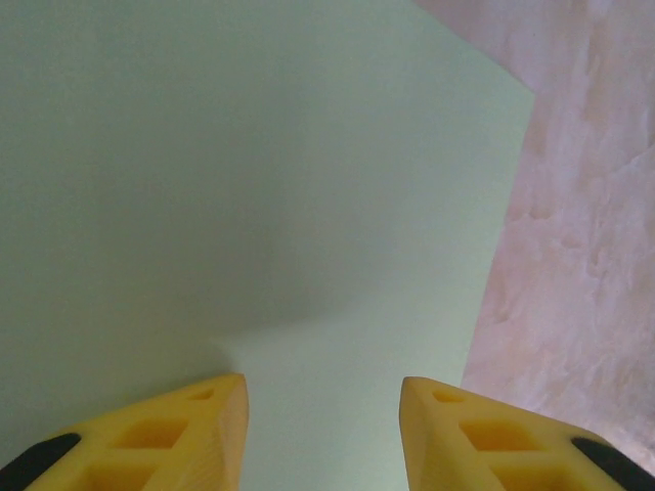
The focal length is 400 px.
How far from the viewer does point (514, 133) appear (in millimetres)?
142

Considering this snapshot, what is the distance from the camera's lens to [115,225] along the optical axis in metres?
0.073

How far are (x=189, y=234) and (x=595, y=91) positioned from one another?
0.599 ft

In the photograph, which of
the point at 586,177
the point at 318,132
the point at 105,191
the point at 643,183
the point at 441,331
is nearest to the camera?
the point at 105,191

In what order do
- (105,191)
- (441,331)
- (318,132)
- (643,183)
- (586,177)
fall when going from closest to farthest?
(105,191) → (318,132) → (441,331) → (586,177) → (643,183)

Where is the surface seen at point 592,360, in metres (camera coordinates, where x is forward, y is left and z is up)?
(0.242, -0.165, -0.068)

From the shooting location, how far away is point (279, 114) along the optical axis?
0.287 ft

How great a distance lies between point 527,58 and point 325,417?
0.136m

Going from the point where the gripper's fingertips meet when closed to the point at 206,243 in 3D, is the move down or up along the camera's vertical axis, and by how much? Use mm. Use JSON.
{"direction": "up", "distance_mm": 35}

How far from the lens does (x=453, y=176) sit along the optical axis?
5.00 inches

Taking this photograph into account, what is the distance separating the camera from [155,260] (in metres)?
0.078

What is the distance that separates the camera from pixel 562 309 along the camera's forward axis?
199mm

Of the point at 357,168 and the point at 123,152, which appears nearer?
the point at 123,152

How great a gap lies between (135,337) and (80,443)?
2.1 centimetres

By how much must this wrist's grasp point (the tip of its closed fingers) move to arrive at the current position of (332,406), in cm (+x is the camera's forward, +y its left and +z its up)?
(2.3, -0.2, -1.1)

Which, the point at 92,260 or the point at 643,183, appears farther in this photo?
the point at 643,183

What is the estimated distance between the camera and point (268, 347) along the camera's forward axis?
99 mm

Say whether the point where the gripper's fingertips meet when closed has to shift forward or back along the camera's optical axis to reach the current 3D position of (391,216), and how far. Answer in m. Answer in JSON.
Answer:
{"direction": "forward", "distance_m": 0.020}

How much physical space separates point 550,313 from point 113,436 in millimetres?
191

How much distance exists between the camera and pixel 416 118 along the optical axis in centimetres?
11.2

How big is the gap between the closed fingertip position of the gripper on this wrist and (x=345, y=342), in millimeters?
23

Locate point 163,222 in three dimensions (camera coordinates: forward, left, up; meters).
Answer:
(0.078, 0.031, 0.005)

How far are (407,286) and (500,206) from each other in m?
0.052

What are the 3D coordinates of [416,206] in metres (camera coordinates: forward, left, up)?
(0.119, -0.028, 0.013)

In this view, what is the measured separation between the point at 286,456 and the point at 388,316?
0.049 m

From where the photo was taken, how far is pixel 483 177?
137 millimetres

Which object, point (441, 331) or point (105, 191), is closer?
point (105, 191)
